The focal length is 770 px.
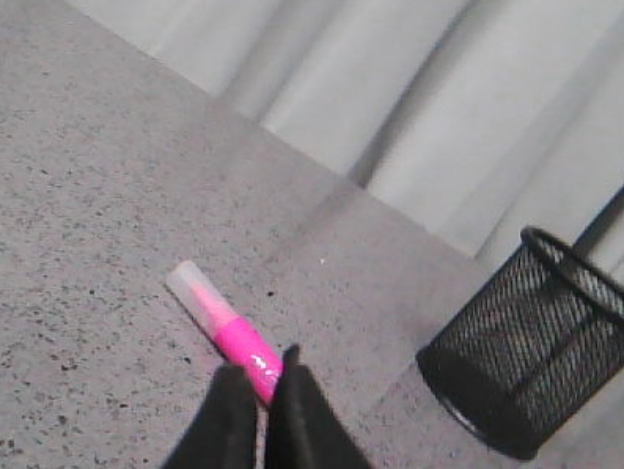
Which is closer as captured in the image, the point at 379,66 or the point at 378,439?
the point at 378,439

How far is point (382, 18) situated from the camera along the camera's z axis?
0.607 m

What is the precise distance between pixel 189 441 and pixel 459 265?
23.93 inches

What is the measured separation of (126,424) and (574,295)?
0.231 m

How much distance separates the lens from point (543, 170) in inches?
29.15

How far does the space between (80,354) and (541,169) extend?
566 millimetres

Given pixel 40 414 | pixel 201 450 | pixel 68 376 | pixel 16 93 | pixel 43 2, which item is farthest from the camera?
pixel 43 2

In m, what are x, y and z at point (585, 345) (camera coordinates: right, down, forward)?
(0.134, 0.054, 0.394)

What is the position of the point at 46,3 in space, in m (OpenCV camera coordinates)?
(-0.187, -0.162, 0.533)

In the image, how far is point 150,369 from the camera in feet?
0.937

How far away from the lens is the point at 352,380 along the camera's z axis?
0.382 m

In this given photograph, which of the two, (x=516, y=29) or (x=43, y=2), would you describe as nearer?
(x=43, y=2)

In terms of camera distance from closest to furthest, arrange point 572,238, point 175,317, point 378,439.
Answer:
point 175,317
point 378,439
point 572,238

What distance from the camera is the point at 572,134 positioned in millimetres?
726

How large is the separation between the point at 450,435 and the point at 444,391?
0.031 metres

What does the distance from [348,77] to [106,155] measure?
27.8cm

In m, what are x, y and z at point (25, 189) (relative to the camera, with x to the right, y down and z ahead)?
(-0.123, -0.019, 0.327)

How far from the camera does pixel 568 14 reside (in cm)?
62.7

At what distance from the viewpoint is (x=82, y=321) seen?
281 millimetres

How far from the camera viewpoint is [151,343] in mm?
298

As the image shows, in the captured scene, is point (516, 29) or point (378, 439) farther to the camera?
point (516, 29)

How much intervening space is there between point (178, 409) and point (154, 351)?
2.8 cm

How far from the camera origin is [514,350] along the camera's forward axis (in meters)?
0.409
